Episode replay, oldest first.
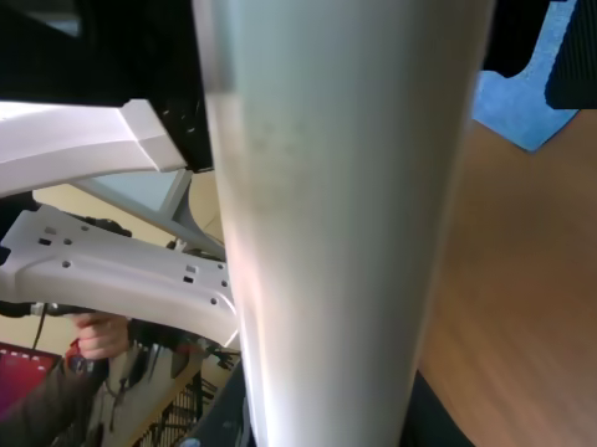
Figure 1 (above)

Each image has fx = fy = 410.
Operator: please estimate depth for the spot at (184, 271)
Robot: 13.8 inches
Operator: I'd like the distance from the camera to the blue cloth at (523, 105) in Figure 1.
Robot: 17.2 inches
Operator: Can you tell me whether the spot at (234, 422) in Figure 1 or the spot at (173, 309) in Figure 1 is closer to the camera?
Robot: The spot at (234, 422) in Figure 1
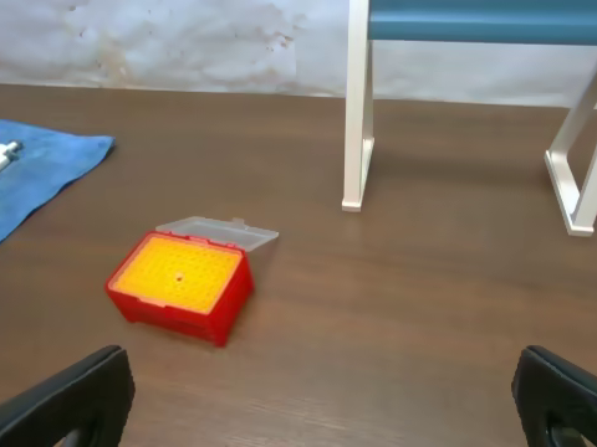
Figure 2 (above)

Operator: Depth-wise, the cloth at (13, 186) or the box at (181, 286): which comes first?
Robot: The box
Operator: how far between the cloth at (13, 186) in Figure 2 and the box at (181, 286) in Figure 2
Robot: 16.5 inches
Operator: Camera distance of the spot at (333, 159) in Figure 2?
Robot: 24.7 inches
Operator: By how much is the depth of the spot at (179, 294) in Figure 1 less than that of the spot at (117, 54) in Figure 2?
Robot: 19.2 inches
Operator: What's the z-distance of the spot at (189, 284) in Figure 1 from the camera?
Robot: 13.5 inches
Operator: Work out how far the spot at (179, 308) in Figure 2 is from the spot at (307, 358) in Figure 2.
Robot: 5.2 inches
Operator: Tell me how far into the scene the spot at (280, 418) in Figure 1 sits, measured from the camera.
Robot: 2.3 inches
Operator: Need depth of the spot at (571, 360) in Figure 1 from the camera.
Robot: 11.5 inches
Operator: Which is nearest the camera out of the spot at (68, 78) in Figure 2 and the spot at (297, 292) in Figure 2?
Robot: The spot at (297, 292) in Figure 2
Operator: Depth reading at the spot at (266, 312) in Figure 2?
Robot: 17.4 inches
